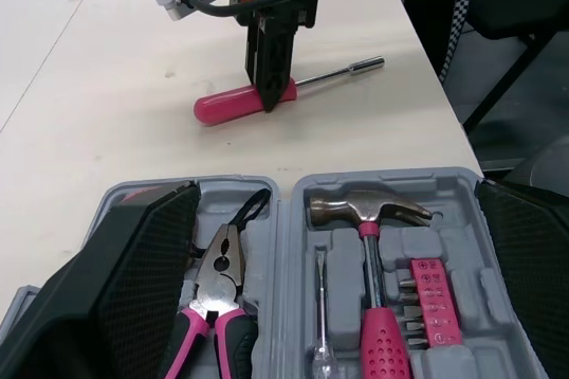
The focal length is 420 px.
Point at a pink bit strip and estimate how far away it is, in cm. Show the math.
Pixel: (435, 299)
Opposite edges: (425, 258), (446, 345)
Size in the image = √((446 - 425)² + (345 - 258)²) = 89 px
Actual size ≈ 4.4 cm
Depth = focal length × actual size / size in the image = 420 × 4.4 / 89 = 20.8 cm
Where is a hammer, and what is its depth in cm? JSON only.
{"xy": [366, 220], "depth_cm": 24.7}
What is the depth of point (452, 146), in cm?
29.5
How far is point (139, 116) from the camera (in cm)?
35.9
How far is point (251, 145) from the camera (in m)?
0.318
